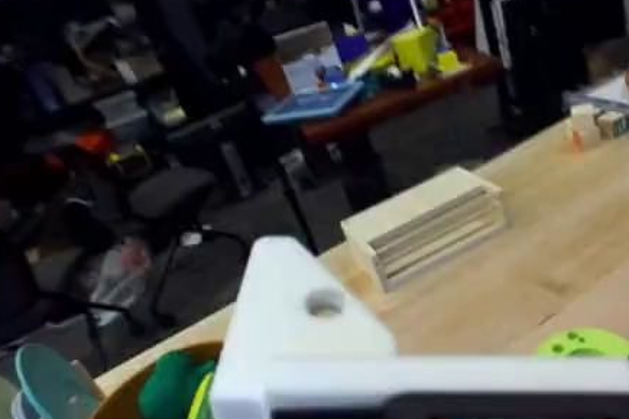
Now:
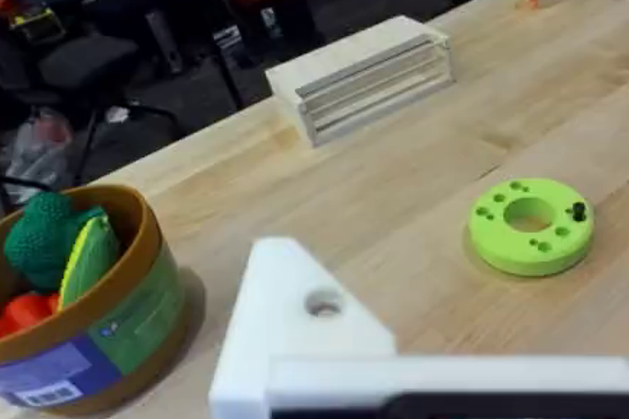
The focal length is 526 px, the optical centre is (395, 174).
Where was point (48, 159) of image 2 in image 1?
[129, 282]
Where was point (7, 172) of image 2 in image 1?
[92, 296]
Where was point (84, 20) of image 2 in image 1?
[167, 152]
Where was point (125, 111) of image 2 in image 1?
[198, 236]
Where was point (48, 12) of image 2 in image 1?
[137, 148]
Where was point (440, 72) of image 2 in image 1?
[495, 219]
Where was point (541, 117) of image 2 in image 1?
[592, 263]
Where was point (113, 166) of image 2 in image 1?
[186, 288]
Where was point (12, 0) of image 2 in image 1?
[107, 138]
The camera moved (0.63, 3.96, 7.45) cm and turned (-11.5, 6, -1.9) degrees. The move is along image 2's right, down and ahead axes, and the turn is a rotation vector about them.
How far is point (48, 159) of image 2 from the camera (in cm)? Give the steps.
In image 1: (129, 282)
Lens distortion: small
Without the rotation = (129, 282) rotated by (11.5, -6, 1.9) degrees = (60, 168)
Disparity in x = 60 - 48 = 12 px
Pixels from centre = 60 - 395 = -335 px
Depth = (focal length · move right - pixels from centre · move ahead) / disparity = (526 · 0.63 - (-335) · 7.45) / 12 = (331.38 - (-2495.75)) / 12 = 2827.13 / 12 = 235.6 cm
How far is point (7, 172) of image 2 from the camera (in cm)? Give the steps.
In image 1: (92, 296)
Lens distortion: small
Without the rotation = (92, 296) rotated by (11.5, -6, 1.9) degrees = (20, 181)
Disparity in x = 20 - 7 = 13 px
Pixels from centre = 20 - 395 = -375 px
Depth = (focal length · move right - pixels from centre · move ahead) / disparity = (526 · 0.63 - (-375) · 7.45) / 13 = (331.38 - (-2793.75)) / 13 = 3125.13 / 13 = 240.4 cm
